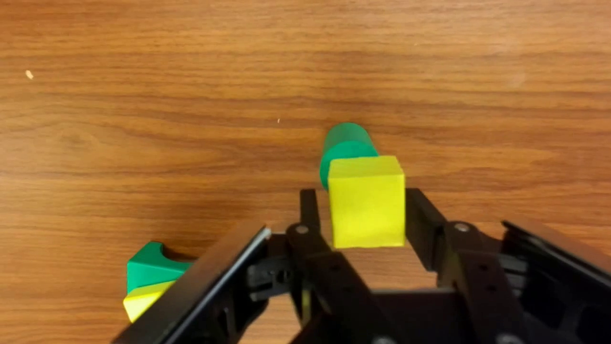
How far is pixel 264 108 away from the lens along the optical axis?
0.225 metres

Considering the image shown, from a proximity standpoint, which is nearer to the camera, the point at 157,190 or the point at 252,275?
the point at 252,275

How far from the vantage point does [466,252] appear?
0.105m

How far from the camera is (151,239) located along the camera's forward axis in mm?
255

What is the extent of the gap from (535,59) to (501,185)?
7.6cm

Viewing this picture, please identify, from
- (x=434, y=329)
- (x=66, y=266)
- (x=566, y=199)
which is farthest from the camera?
(x=66, y=266)

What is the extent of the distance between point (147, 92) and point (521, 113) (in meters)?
0.234

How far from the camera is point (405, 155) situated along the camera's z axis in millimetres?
224

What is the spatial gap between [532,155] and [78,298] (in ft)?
1.118

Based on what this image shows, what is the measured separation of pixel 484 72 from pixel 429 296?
0.161 metres

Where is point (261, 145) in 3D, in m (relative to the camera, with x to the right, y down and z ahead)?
(-0.029, -0.018, 0.231)

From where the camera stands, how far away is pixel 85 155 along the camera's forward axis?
0.242 metres

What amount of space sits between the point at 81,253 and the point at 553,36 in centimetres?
34.3

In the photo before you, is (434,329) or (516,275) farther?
(516,275)

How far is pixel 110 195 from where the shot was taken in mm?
248

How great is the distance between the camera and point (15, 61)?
0.231 m

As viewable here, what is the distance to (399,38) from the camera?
0.675 ft

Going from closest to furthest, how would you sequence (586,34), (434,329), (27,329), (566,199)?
(434,329)
(586,34)
(566,199)
(27,329)

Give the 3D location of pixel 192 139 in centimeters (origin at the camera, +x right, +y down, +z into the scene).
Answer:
(-7.6, -2.2, 23.4)

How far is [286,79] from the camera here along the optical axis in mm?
218

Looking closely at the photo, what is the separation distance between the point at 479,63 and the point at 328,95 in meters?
0.090

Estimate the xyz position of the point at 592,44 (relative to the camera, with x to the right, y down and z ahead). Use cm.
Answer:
(16.0, -7.2, 19.6)
